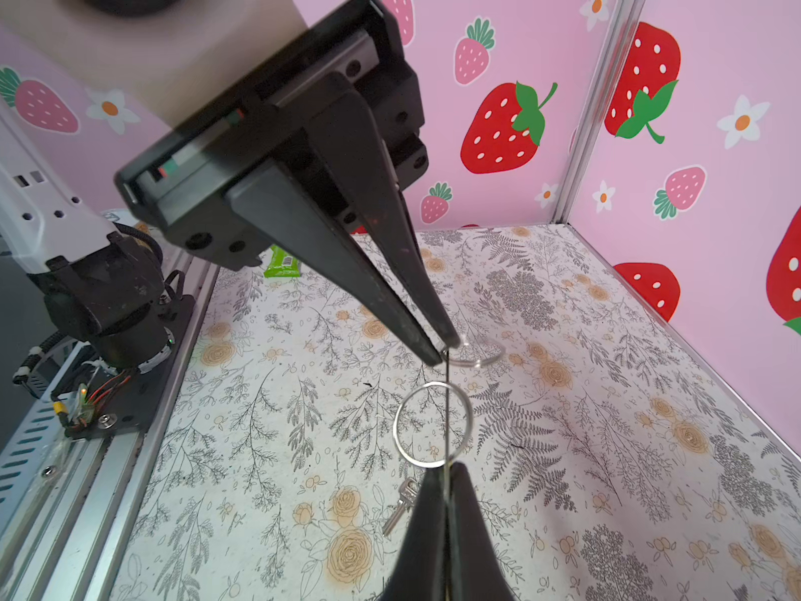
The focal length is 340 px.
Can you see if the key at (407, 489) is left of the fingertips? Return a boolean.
true
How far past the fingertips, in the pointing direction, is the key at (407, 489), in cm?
16.0 cm
